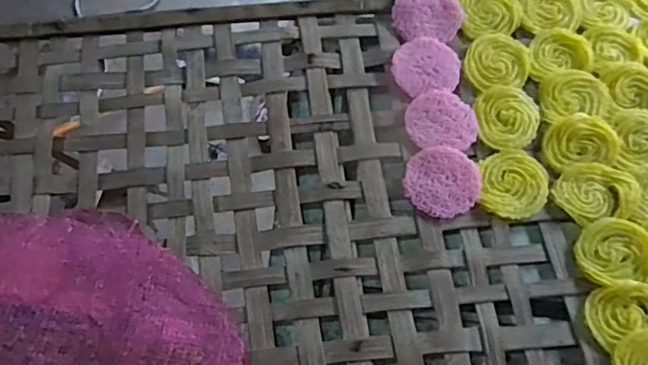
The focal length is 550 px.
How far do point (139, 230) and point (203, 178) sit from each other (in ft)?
0.292

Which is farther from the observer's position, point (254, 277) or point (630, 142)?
point (630, 142)

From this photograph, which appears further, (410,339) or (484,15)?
(484,15)

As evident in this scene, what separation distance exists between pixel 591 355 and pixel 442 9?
42.1 cm

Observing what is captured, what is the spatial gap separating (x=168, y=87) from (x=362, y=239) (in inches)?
11.23

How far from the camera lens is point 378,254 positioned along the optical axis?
563 mm

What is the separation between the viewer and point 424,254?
0.566 meters

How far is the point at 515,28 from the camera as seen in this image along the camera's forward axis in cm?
69.7

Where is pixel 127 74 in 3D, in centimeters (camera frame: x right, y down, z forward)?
(-23.1, -12.4, 63.6)

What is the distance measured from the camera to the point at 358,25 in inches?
26.89

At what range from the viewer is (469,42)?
2.263 feet

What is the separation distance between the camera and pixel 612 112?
646 mm

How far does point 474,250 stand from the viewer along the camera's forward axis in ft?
1.855

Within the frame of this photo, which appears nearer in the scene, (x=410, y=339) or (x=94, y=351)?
(x=94, y=351)

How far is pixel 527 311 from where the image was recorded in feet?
1.776

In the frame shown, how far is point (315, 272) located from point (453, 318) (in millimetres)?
142

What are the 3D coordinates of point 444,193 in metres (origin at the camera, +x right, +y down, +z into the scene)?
(0.125, 0.014, 0.587)

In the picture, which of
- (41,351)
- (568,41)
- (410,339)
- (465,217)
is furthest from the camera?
(568,41)

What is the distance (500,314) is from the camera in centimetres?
54.3

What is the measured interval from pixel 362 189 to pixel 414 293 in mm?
124

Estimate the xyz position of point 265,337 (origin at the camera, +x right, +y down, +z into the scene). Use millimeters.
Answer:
(-58, 153, 521)

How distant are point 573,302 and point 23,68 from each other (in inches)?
25.80

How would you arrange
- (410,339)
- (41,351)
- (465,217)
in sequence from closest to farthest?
(41,351), (410,339), (465,217)
